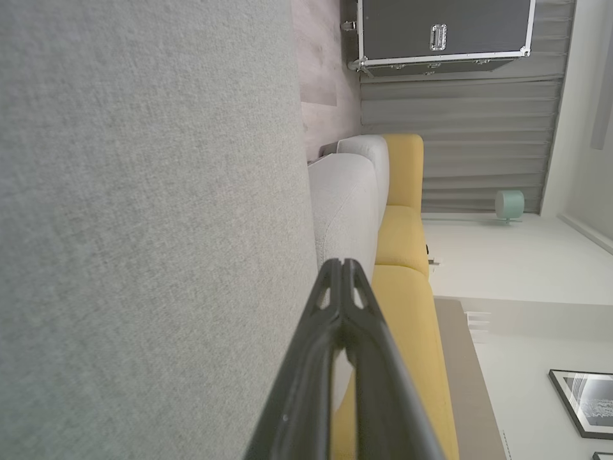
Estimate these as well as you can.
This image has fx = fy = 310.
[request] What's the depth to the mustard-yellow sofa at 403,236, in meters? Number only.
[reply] 2.11
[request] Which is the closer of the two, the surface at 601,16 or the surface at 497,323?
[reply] surface at 497,323
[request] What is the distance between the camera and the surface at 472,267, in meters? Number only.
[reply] 2.28
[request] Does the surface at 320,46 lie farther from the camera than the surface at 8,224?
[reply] Yes
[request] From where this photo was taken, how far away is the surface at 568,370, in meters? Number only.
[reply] 1.56
